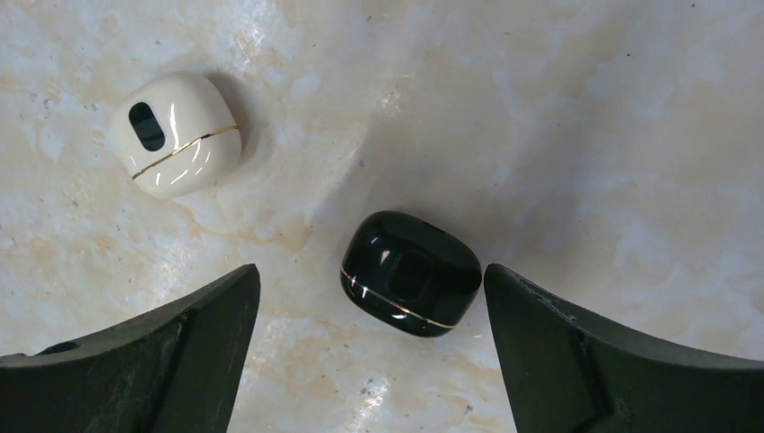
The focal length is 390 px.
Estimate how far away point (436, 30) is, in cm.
13.9
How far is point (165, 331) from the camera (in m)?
0.084
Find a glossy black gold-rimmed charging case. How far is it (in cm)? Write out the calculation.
Location: (409, 272)
Endpoints: (350, 244), (469, 304)
Size in the image = sqrt((469 - 350)**2 + (304 - 244)**2) = 133 px
Physical size ~ 5.0 cm
Depth = focal length * physical size / size in the image = 390 * 5.0 / 133 = 14.7 cm
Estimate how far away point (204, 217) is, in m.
0.187
